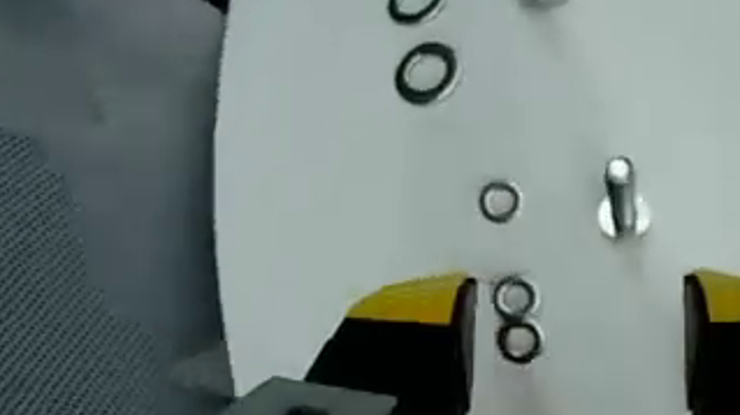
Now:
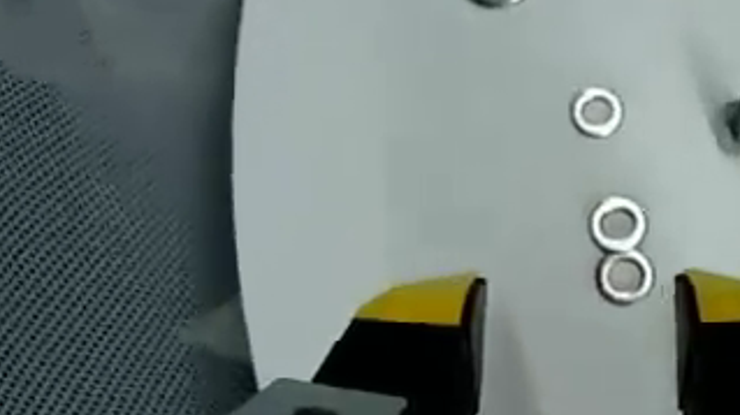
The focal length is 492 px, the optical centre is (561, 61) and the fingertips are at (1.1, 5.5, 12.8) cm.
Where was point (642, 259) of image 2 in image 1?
[537, 326]
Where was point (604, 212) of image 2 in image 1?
[506, 286]
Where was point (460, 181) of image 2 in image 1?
[391, 257]
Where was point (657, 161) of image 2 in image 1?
[551, 244]
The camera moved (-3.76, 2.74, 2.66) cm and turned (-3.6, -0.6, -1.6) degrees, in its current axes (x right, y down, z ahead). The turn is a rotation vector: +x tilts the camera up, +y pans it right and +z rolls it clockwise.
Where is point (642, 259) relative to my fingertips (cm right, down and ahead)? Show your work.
Same point in image 1: (537, 326)
Lens distortion: too large to triangulate
Depth ≈ 15.0 cm
Right of the camera ≈ 2.6 cm
Down from the camera ≈ 6.5 cm
From the fingertips = (right, down, depth) - fingertips = (2.6, 6.5, 15.0) - (1.1, 5.5, 12.8) = (1.5, 1.0, 2.2) cm
If I closed now, would that point be between the fingertips? no
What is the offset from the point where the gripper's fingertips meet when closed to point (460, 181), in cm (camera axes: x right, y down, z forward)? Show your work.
Same point in image 1: (391, 257)
Lens distortion: too large to triangulate
Depth ≈ 17.2 cm
Right of the camera ≈ -3.7 cm
Down from the camera ≈ 4.4 cm
From the fingertips = (right, down, depth) - fingertips = (-3.7, 4.4, 17.2) - (1.1, 5.5, 12.8) = (-4.8, -1.1, 4.4) cm
If I closed now, would that point be between the fingertips? no
